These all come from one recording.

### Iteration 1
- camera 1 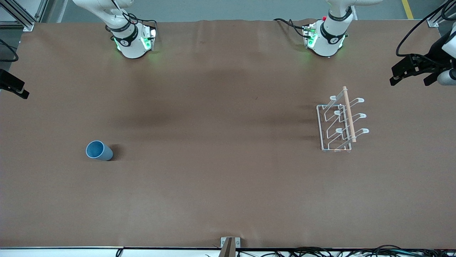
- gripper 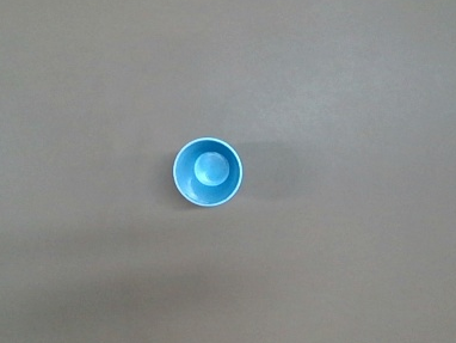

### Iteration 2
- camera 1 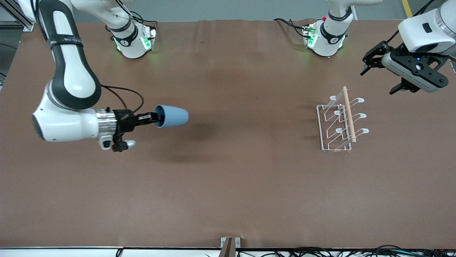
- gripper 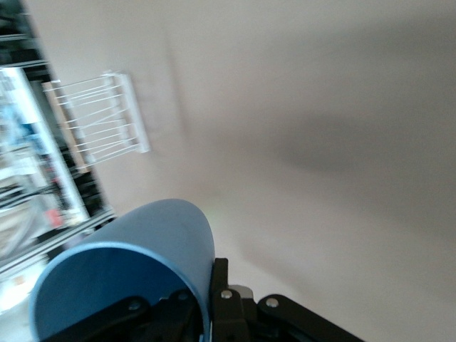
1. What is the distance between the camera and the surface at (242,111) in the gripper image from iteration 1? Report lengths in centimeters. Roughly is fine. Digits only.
63
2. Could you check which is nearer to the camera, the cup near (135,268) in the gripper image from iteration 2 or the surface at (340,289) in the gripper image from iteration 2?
cup near (135,268) in the gripper image from iteration 2
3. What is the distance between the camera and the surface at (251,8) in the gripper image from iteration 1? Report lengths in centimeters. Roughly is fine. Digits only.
62
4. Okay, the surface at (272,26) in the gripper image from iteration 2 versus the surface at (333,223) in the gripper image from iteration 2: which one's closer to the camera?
surface at (272,26) in the gripper image from iteration 2
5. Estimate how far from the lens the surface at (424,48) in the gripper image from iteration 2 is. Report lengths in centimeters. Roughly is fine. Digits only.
26
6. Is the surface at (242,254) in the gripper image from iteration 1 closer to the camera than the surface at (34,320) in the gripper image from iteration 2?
nope
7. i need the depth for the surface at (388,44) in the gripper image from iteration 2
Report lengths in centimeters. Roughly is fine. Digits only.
28
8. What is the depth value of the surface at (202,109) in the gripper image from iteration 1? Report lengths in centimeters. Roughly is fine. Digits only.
63
